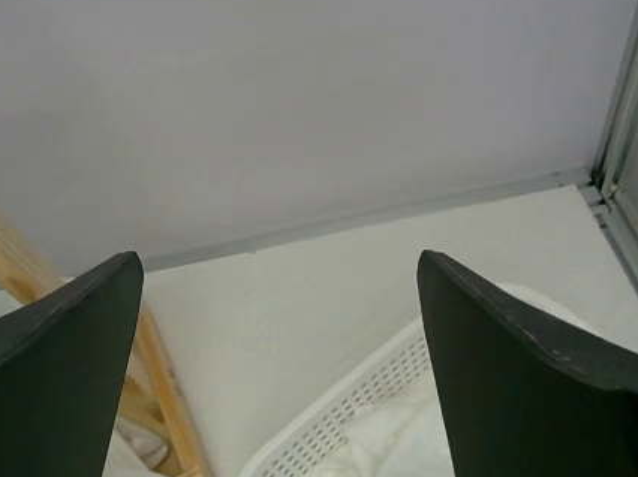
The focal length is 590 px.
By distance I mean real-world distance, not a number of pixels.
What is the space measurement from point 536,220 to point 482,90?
0.597 ft

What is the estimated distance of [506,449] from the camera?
98 mm

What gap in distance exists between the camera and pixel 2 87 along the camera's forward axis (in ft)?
1.760

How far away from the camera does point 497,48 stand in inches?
23.21

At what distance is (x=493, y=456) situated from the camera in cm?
10.4

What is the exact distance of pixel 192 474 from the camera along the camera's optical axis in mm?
552

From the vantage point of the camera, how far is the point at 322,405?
54.1cm

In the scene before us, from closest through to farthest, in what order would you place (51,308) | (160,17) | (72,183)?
(51,308)
(160,17)
(72,183)

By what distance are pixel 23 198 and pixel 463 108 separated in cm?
51.2

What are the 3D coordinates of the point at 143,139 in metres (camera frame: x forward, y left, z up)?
(0.611, 0.189, 0.106)

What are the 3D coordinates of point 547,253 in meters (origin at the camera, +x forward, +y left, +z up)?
(0.686, -0.260, -0.016)

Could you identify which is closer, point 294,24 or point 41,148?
point 294,24

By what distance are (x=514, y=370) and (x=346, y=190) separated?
25.02 inches

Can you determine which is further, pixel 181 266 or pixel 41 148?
pixel 181 266

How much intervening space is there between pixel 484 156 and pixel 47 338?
67.5cm

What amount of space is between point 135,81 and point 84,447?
0.500 metres

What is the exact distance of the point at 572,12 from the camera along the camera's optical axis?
22.51 inches

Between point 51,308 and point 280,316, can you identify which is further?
point 280,316

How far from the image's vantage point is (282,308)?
2.276 feet

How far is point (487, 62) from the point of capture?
60.1 cm

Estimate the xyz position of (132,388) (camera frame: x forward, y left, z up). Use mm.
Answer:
(561, 180, -144)

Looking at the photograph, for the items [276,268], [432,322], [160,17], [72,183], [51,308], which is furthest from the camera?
[276,268]

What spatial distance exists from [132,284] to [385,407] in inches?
18.04
